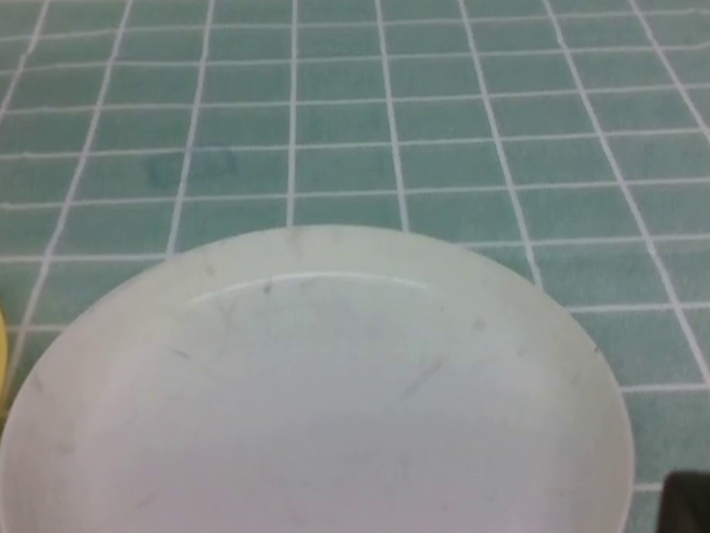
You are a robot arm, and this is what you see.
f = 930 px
<question>What's the distance from my viewpoint to the white plate at (313, 436), in centimetres?</question>
<answer>31.6 cm.</answer>
<question>Tell me which of pixel (290, 467) and pixel (492, 11) is more distant from the lens.</question>
<answer>I think pixel (492, 11).</answer>
<question>what is distance of pixel (101, 163) to the camera
I need it in centimetres.</question>
<answer>Roughly 45.1 cm.</answer>
<question>How far does the camera sit from pixel (321, 202), in centimetres?</question>
<answer>I'd say 42.6 cm.</answer>
